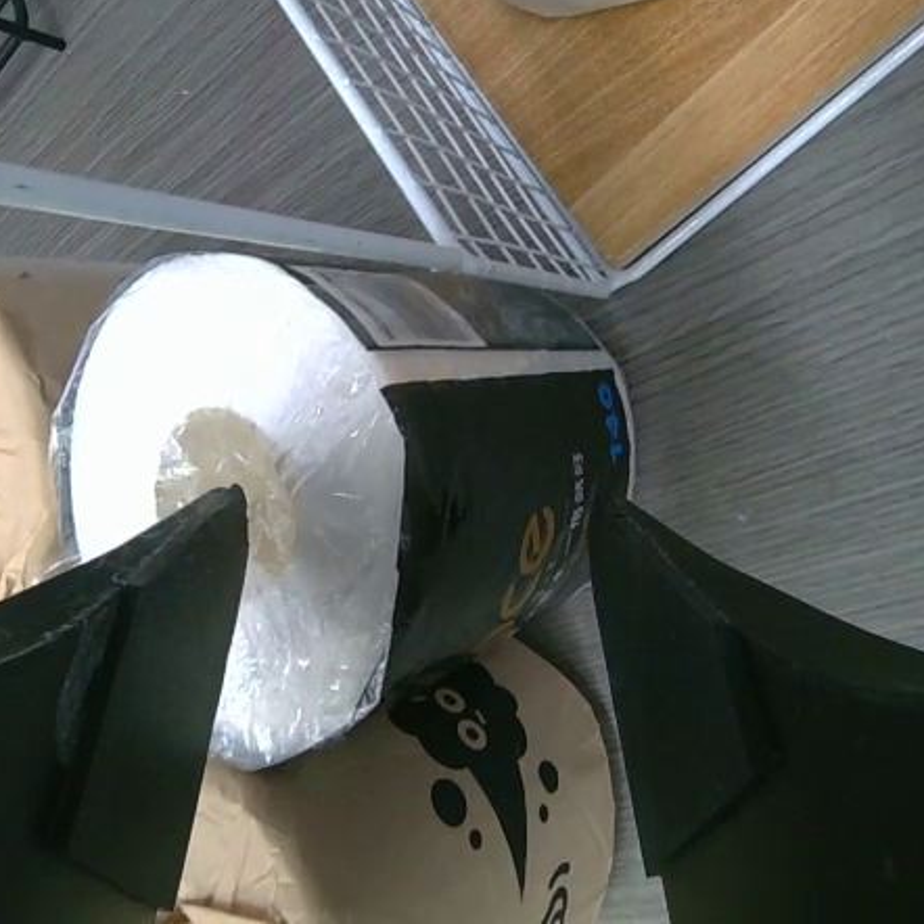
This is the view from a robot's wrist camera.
Query: sideways move needed to align with the plastic-wrapped roll at (421,433)? In cm, please. Answer in JSON. Use signs: + is left.
Result: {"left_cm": -0.2}
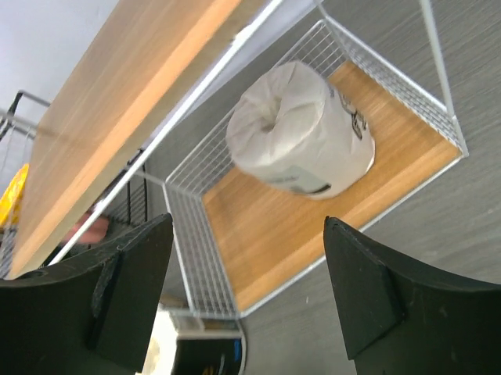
Query: sideways move needed to align with the white roll at (296,136)? In cm, please. Answer in JSON. Positive means left.
Result: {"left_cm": -3.8}
